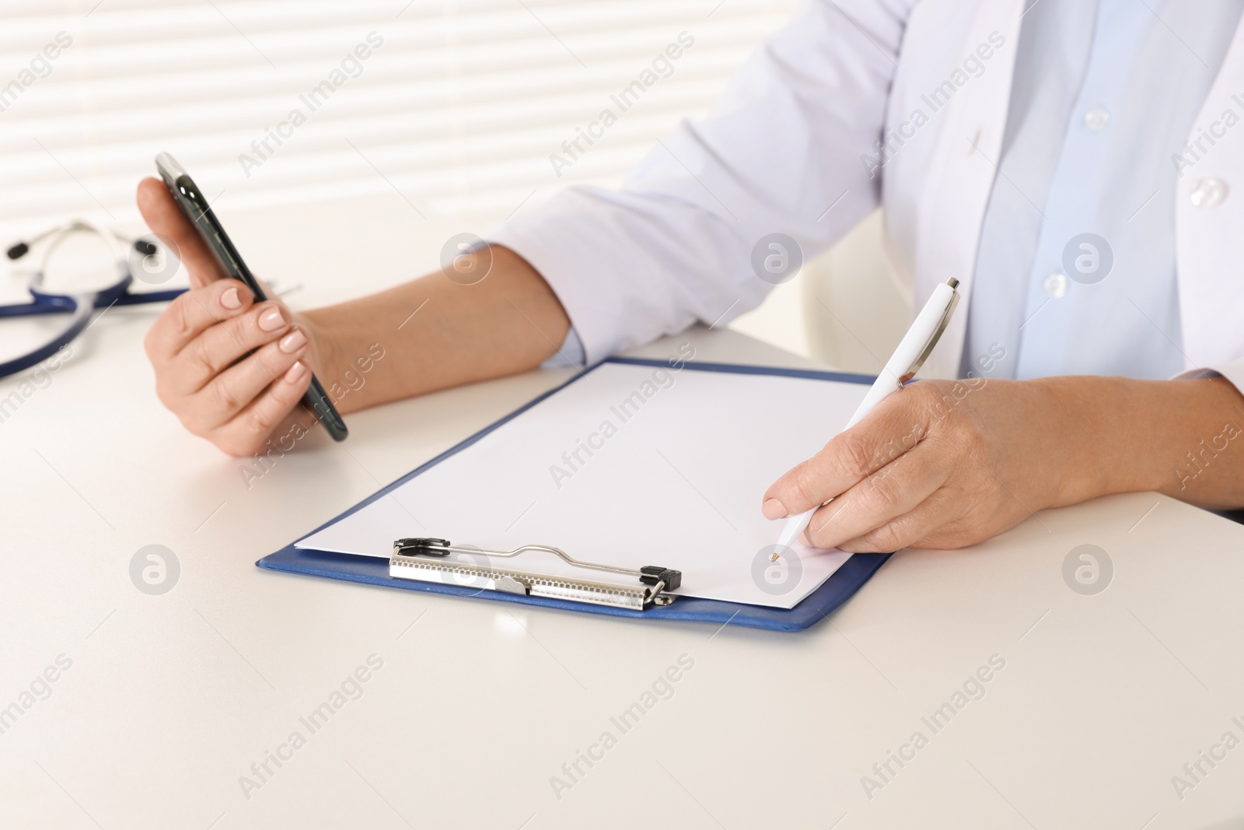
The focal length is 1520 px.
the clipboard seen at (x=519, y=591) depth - 59.3cm
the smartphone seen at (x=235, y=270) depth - 70.3cm
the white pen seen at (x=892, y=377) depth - 61.6cm
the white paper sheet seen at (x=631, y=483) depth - 67.1cm
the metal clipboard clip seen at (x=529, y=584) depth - 59.0cm
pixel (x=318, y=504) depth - 68.4cm
